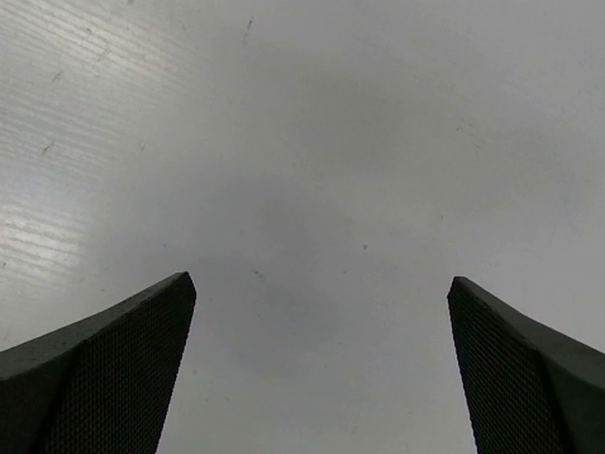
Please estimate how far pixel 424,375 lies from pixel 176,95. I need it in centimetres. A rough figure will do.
Roughly 27 centimetres.
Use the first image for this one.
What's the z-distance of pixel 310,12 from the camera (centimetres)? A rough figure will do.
30 centimetres.
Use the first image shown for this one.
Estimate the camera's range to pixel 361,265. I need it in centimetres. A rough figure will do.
Looks like 35 centimetres.
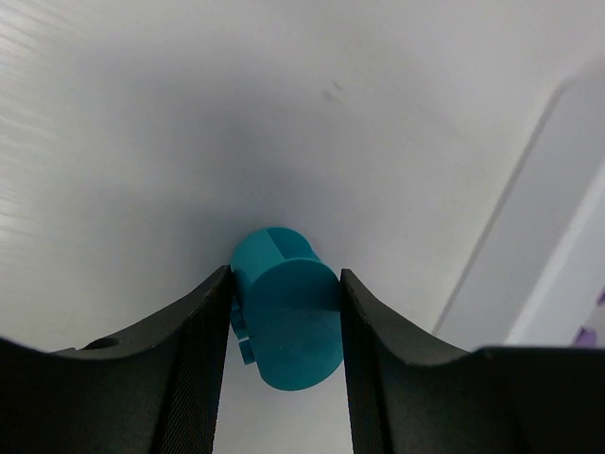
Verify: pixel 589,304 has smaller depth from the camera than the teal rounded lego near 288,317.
no
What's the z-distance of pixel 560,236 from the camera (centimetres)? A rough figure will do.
I'd estimate 20 centimetres.
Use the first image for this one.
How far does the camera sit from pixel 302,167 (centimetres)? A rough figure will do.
It's roughly 32 centimetres from the lens.
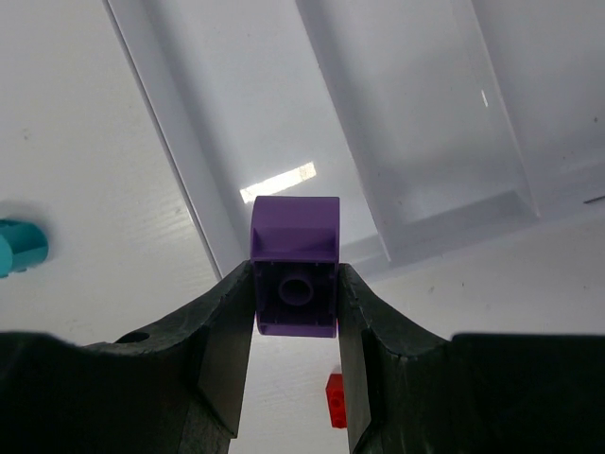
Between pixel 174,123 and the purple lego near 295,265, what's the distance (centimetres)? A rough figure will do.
~18 centimetres
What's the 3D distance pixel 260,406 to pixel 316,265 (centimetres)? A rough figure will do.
Close to 22 centimetres.
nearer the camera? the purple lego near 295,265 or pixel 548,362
That's pixel 548,362.
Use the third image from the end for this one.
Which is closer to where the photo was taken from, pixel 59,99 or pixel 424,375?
That's pixel 59,99.
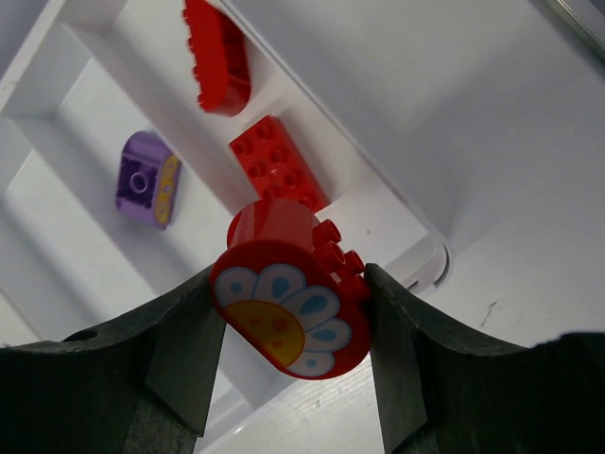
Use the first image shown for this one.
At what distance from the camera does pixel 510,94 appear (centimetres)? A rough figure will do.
35 centimetres or so.
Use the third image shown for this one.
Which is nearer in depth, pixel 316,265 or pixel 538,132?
Pixel 316,265, it seems.
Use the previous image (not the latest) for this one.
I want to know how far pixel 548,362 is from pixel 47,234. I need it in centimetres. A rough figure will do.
Approximately 37 centimetres.
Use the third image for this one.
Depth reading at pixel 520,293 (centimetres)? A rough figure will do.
Roughly 23 centimetres from the viewpoint.
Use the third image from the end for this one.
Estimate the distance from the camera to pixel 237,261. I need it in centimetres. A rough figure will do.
14 centimetres, roughly.
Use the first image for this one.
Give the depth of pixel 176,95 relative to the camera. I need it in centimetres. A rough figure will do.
Estimated at 29 centimetres.
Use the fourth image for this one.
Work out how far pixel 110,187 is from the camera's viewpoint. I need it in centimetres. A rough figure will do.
Around 27 centimetres.
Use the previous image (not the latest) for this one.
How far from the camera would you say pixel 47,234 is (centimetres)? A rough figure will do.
Its depth is about 31 centimetres.
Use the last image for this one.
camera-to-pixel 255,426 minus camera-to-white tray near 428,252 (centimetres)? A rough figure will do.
6 centimetres behind.
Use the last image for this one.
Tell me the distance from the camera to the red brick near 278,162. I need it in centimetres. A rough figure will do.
The depth is 22 centimetres.
